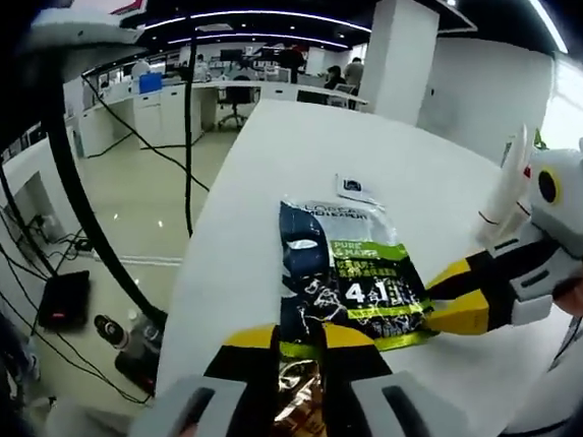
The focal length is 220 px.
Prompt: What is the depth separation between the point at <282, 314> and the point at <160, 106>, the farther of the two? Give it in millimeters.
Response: 1692 mm

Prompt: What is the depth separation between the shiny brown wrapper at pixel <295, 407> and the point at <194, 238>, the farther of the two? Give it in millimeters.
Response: 88 mm

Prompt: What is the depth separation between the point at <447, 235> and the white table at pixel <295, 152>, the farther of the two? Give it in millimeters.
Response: 125 mm

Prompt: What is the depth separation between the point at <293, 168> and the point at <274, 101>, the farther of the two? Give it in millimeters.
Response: 529 mm

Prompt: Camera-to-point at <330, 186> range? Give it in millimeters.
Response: 258 mm

